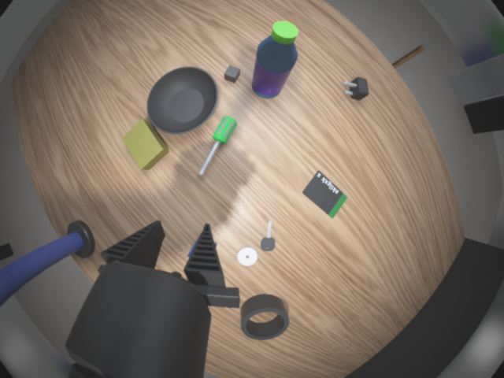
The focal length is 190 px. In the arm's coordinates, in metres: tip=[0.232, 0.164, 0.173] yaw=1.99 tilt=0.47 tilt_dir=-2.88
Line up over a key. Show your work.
Key: pixel (268, 240)
Where the gripper would land: (215, 198)
Error right in the picture: about 0.095 m
Error up in the picture: about -0.076 m
Picture right, in the arm's axes = (cos(yaw), sin(yaw)) = (cos(1.99), sin(1.99)) = (-0.407, 0.913)
Picture up, in the arm's axes = (-sin(yaw), cos(yaw)) = (-0.913, -0.407)
Move = error right * picture right + error up * picture up = 0.095 * (-0.407, 0.913) + (-0.076) * (-0.913, -0.407) = (0.031, 0.118) m
Goal = tip + move = (0.232, 0.164) + (0.031, 0.118) = (0.263, 0.282) m
Distance to move = sqrt(0.031^2 + 0.118^2) = 0.122 m
Lined up before moving (within 0.02 m)? 0.122 >= 0.02, so no
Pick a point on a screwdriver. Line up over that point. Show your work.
Screwdriver: pixel (220, 137)
Where the gripper would land: (215, 198)
Error right in the picture: about 0.008 m
Error up in the picture: about 0.102 m
Picture right, in the arm's axes = (cos(yaw), sin(yaw)) = (cos(1.99), sin(1.99)) = (-0.407, 0.913)
Picture up, in the arm's axes = (-sin(yaw), cos(yaw)) = (-0.913, -0.407)
Move = error right * picture right + error up * picture up = 0.008 * (-0.407, 0.913) + 0.102 * (-0.913, -0.407) = (-0.096, -0.034) m
Goal = tip + move = (0.232, 0.164) + (-0.096, -0.034) = (0.136, 0.130) m
Distance to move = sqrt((-0.096)^2 + (-0.034)^2) = 0.102 m
Lined up before moving (within 0.02 m)? 0.102 >= 0.02, so no
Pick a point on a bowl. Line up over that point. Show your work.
Bowl: pixel (182, 100)
Where the gripper would land: (215, 198)
Error right in the picture: about -0.068 m
Error up in the picture: about 0.180 m
Picture right, in the arm's axes = (cos(yaw), sin(yaw)) = (cos(1.99), sin(1.99)) = (-0.407, 0.913)
Picture up, in the arm's axes = (-sin(yaw), cos(yaw)) = (-0.913, -0.407)
Move = error right * picture right + error up * picture up = -0.068 * (-0.407, 0.913) + 0.180 * (-0.913, -0.407) = (-0.137, -0.135) m
Goal = tip + move = (0.232, 0.164) + (-0.137, -0.135) = (0.095, 0.029) m
Distance to move = sqrt((-0.137)^2 + (-0.135)^2) = 0.192 m
Lined up before moving (within 0.02 m)? 0.192 >= 0.02, so no
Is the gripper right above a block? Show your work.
Block: pixel (145, 145)
Where the gripper would land: (215, 198)
Error right in the picture: about -0.122 m
Error up in the picture: about 0.092 m
Picture right, in the arm's axes = (cos(yaw), sin(yaw)) = (cos(1.99), sin(1.99)) = (-0.407, 0.913)
Picture up, in the arm's axes = (-sin(yaw), cos(yaw)) = (-0.913, -0.407)
Move = error right * picture right + error up * picture up = -0.122 * (-0.407, 0.913) + 0.092 * (-0.913, -0.407) = (-0.034, -0.149) m
Goal = tip + move = (0.232, 0.164) + (-0.034, -0.149) = (0.198, 0.015) m
Distance to move = sqrt((-0.034)^2 + (-0.149)^2) = 0.153 m
Lined up (within 0.02 m)? 0.153 >= 0.02, so no
